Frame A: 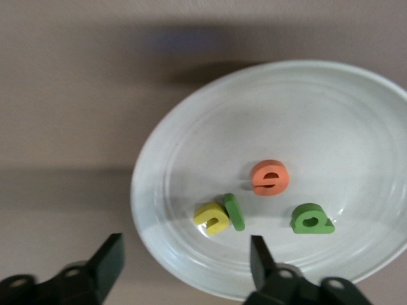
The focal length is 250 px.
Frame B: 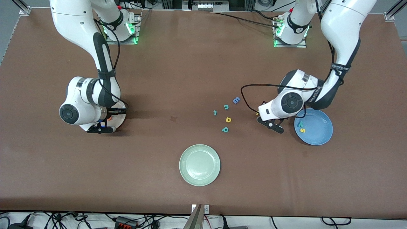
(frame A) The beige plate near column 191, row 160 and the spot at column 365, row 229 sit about 0.14 m from each other.
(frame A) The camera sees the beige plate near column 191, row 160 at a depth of 0.17 m.
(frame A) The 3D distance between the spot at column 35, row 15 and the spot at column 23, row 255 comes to 0.21 m.
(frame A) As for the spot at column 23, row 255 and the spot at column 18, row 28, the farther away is the spot at column 23, row 255.
